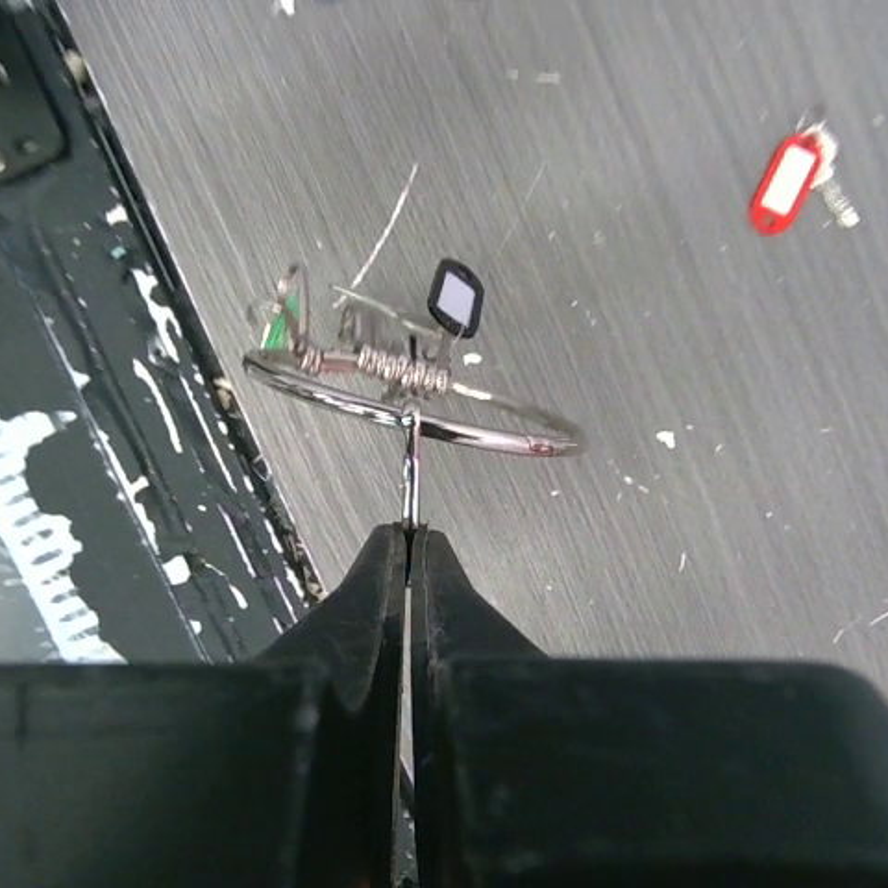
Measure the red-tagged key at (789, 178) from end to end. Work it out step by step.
True size ~ 5.1 cm
Edges: (763, 234), (809, 136)
Size in the image = sqrt((809 - 763)**2 + (234 - 136)**2) = 108 px
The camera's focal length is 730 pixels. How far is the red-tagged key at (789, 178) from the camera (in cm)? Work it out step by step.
Depth = focal length * true size / size in the image = 730 * 5.1 / 108 = 34.5 cm
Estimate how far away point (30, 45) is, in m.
0.34
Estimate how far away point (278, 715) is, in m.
0.04
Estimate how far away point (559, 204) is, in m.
0.35
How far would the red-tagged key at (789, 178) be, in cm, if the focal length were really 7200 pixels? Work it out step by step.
Depth = focal length * true size / size in the image = 7200 * 5.1 / 108 = 340.0 cm
